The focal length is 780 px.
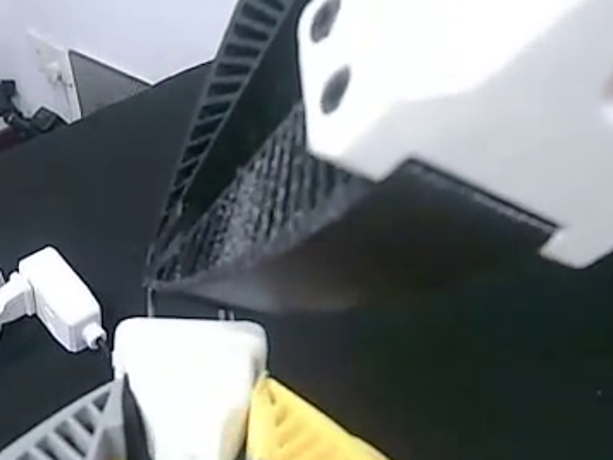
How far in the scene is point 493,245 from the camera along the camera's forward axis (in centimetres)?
8.9

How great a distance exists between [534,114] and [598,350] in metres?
0.333

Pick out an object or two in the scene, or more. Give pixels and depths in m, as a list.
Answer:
- white two-prong plug (188, 450): 0.119 m

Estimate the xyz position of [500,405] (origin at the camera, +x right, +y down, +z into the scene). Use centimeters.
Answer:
(8.3, 7.6, 35.4)

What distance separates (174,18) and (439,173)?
1.191m

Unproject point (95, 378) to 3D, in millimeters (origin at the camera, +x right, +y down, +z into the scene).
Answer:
(-101, 71, 366)

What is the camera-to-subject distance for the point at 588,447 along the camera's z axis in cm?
33.7

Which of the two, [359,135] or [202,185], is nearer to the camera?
[359,135]

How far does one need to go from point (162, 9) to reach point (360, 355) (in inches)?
37.90

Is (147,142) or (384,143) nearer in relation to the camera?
(384,143)

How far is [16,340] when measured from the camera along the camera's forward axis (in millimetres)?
386

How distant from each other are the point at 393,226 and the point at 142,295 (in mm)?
342

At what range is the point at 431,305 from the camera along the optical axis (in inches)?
16.03

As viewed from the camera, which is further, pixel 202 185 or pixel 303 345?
pixel 303 345

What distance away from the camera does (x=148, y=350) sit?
12.8cm

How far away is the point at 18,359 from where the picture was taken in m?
0.376

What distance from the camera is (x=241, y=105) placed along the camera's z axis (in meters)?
0.146

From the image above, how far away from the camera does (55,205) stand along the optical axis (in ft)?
1.602
